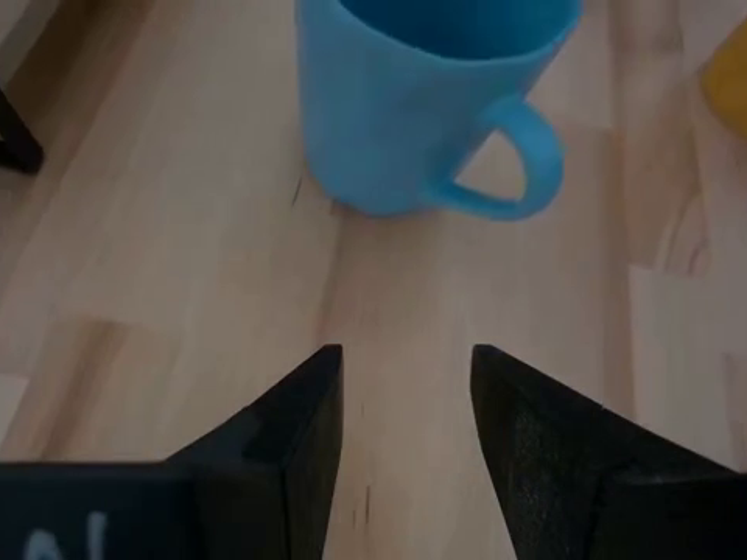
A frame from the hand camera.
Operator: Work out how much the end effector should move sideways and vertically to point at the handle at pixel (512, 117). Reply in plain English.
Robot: It needs 1.2 inches right and 2.0 inches up.
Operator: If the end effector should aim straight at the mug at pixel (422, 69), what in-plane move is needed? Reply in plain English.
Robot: Roughly 0.2 inches right and 2.5 inches up.
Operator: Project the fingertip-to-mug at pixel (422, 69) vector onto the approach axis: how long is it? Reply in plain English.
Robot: 1.9 inches.
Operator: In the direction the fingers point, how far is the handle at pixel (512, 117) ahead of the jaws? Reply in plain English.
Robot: Estimated 2.3 inches.
